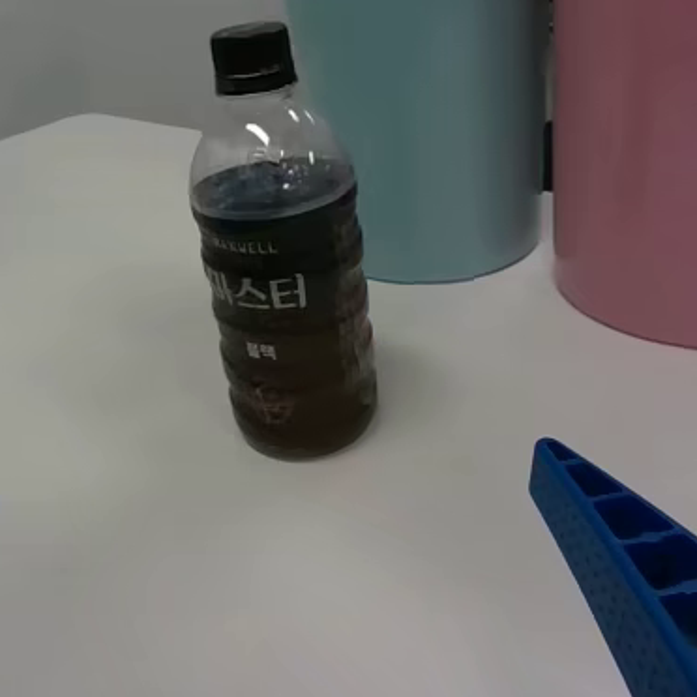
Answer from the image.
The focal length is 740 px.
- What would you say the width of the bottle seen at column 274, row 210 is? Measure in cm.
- Close to 6.4 cm.
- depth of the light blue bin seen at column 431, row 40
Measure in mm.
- Close to 384 mm.
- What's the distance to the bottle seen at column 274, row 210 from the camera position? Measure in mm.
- About 274 mm from the camera.
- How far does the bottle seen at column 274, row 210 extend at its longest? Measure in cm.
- 18.3 cm end to end.
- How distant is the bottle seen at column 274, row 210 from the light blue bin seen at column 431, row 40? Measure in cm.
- Roughly 16.9 cm in a straight line.
